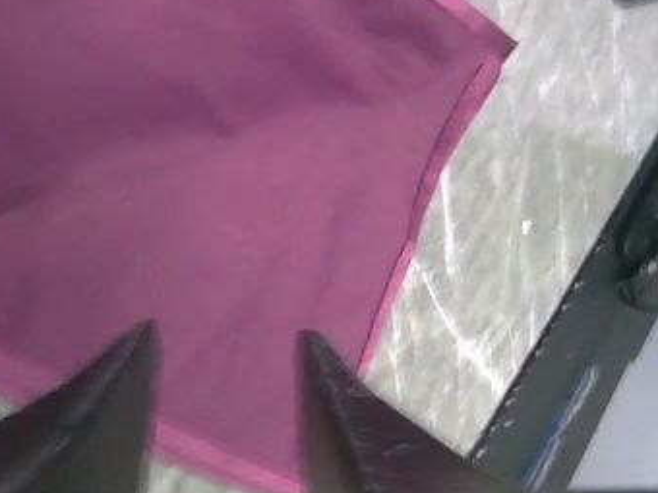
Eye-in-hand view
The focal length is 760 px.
<question>If you stretched a string from the point at [647, 76] straight to the point at [618, 62], how long would it be?</question>
<answer>0.05 m</answer>
<question>How far back is the point at [618, 62] relative to the point at [374, 113], as seen by the camera?</question>
<answer>0.20 m</answer>
<question>I'd like to know the distance between the point at [297, 142] and the point at [622, 290].</question>
<answer>0.35 m</answer>
<question>The point at [647, 76]: less than 0.34 m from camera?</question>
<answer>no</answer>
<question>How far does the camera sit from the point at [37, 339]?</question>
<answer>0.23 m</answer>
